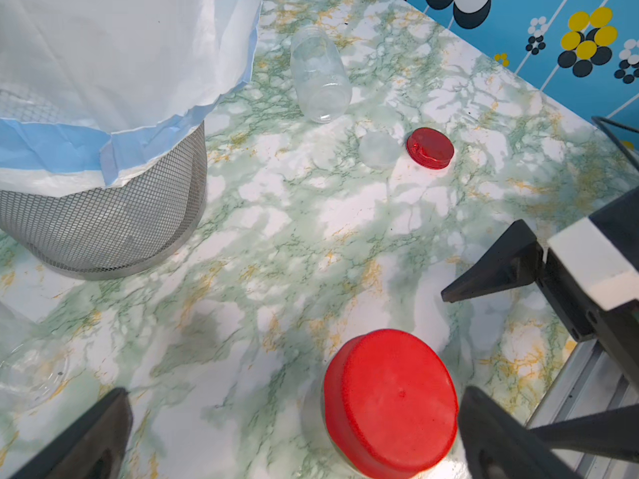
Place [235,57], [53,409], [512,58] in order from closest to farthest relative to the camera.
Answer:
1. [235,57]
2. [53,409]
3. [512,58]

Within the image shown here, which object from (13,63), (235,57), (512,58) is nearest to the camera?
(13,63)

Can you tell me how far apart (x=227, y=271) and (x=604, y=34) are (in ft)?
2.337

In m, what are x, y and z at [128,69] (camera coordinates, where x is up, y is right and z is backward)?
(0.078, -0.093, -0.150)

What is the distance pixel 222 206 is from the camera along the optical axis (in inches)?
14.79

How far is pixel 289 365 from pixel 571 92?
707 mm

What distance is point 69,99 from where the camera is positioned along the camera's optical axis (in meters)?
0.140

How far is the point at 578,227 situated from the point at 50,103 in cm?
25.6

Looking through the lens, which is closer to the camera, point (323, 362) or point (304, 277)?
point (323, 362)

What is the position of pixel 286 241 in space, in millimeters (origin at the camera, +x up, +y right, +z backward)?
(-1, -38, -370)

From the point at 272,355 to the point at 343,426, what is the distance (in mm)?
136

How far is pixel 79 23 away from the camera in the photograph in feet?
0.400

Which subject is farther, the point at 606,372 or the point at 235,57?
the point at 606,372

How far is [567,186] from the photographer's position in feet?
1.664

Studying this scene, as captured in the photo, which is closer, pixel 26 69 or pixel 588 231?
pixel 26 69

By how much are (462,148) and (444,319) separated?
0.847 feet

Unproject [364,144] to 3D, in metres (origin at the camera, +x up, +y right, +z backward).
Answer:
(0.126, 0.060, -0.471)

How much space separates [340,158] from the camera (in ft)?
1.473

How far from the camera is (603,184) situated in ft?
1.722

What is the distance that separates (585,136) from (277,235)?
1.780ft

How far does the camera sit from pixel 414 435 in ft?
0.594

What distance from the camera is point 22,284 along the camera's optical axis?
0.947ft

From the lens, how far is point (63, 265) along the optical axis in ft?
0.919
